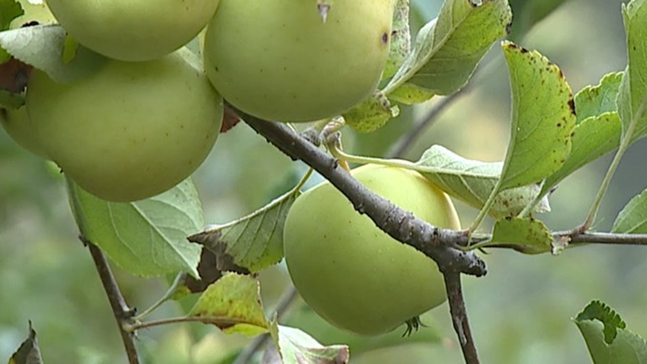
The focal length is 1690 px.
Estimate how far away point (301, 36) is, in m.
0.570
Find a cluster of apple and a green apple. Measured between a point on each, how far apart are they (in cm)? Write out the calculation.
Cluster of apple: pixel (149, 81), depth: about 59.1 cm
Green apple: pixel (296, 37), depth: about 57.0 cm
Difference across the image: about 5.4 cm
Depth difference = 59.1 - 57.0 = 2.1 cm
Straight-line distance = sqrt(difference across the image^2 + depth difference^2) = sqrt(5.4^2 + 2.1^2) = 5.8 cm
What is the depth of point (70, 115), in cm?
58.7
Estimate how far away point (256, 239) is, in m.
0.692
